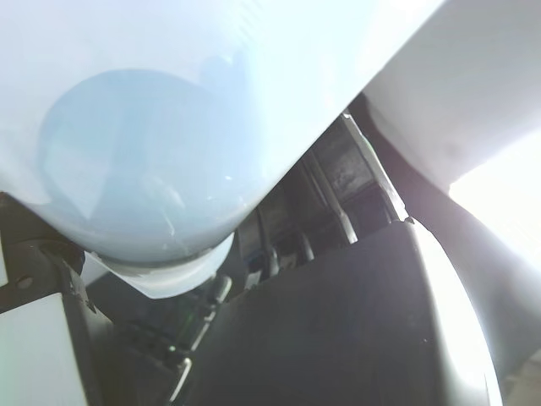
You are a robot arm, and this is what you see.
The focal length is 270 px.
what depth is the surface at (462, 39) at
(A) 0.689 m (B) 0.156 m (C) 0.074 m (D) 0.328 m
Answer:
(D)
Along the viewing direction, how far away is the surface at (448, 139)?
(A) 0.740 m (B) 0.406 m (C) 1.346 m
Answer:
(B)
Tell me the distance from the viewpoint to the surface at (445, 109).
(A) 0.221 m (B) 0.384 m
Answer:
(B)
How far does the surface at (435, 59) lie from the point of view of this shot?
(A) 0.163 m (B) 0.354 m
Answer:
(B)
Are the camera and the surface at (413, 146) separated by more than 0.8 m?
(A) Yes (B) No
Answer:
(B)
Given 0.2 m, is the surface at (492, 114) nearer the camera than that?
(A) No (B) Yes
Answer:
(A)
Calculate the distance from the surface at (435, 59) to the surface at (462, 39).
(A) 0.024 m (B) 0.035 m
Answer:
(B)
